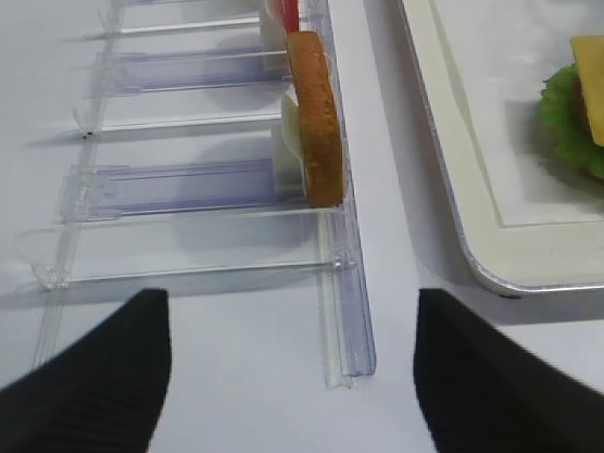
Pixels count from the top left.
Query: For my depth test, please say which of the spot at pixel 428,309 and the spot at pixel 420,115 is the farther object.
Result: The spot at pixel 420,115 is farther.
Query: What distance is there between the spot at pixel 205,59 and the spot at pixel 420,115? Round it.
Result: Just about 18 centimeters.
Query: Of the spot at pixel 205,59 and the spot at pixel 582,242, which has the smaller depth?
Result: The spot at pixel 582,242 sits closer.
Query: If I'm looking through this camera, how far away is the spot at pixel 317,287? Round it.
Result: Close to 33 centimeters.
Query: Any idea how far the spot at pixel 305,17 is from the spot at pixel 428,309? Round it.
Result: I get 38 centimeters.
